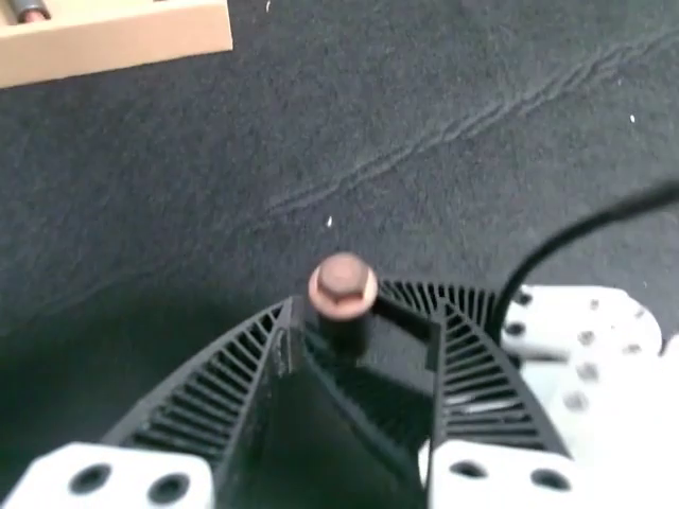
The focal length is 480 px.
The estimated depth of the surface at 609,44 from the camera is 32.0 centimetres.
distance from the surface at 137,130 to the surface at 667,301 is roughly 31.9 centimetres
Along the camera's viewing axis, the surface at 589,134 is 30.1 centimetres out.
The surface at 667,301 lies at roughly 27.6 centimetres from the camera.
The segment joining the surface at 106,294 and the surface at 173,109 has a length of 11.2 centimetres.
Between the surface at 609,44 and the surface at 185,176, the distance is 28.8 centimetres.
The camera sees the surface at 137,130 at a depth of 27.4 centimetres.
From where the picture was taken, the surface at 106,294 is about 24.9 centimetres away.
